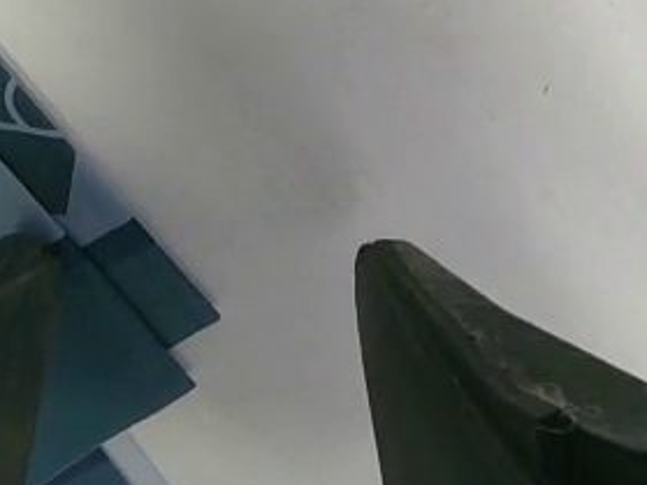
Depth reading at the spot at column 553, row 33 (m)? 0.157 m.
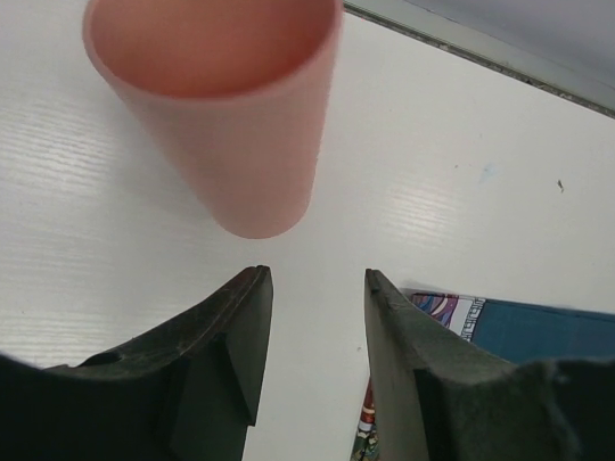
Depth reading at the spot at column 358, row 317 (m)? 0.325 m.
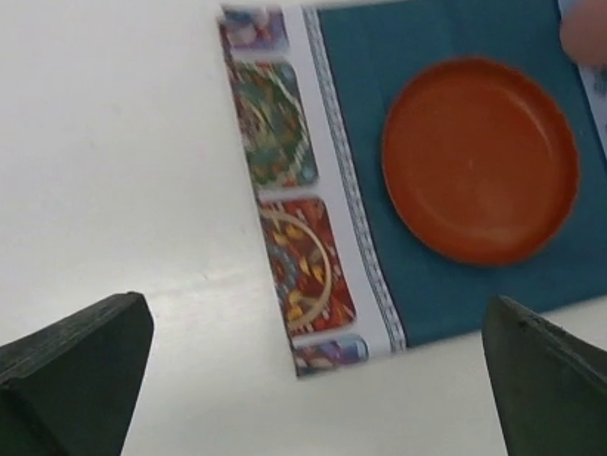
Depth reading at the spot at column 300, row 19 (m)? 0.480 m.
